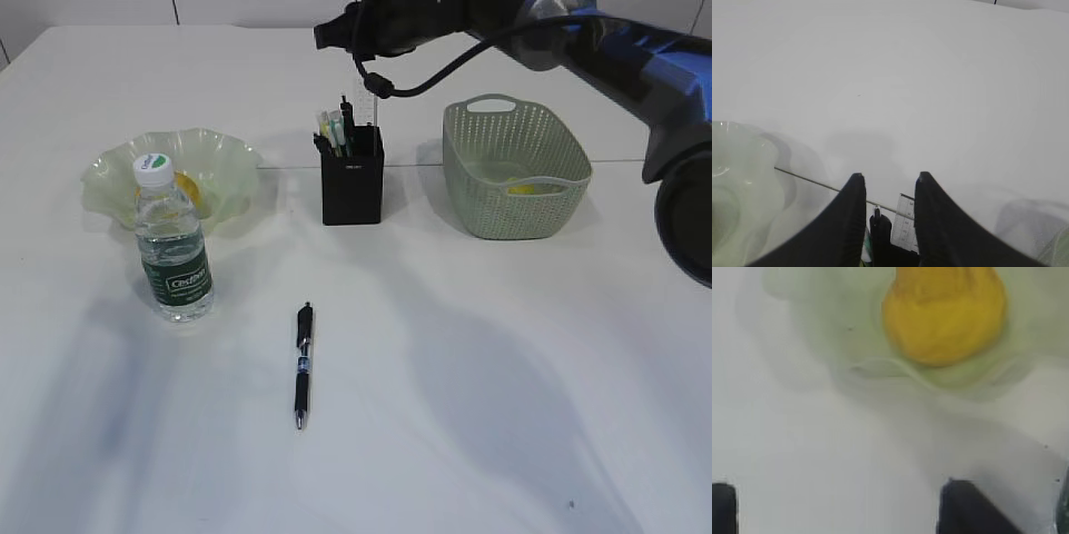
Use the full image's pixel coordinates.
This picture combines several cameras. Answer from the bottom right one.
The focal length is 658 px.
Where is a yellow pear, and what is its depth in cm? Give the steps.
Location: (940, 299)
Opposite edges: (890, 287), (1005, 320)
Span in the image = sqrt((1005 - 890)**2 + (320 - 287)**2) = 120 px
Actual span ~ 6.9 cm
Depth = focal length * actual span / span in the image = 658 * 6.9 / 120 = 37.8 cm
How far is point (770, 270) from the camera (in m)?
0.420
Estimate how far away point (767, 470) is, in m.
0.377
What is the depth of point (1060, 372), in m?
0.402
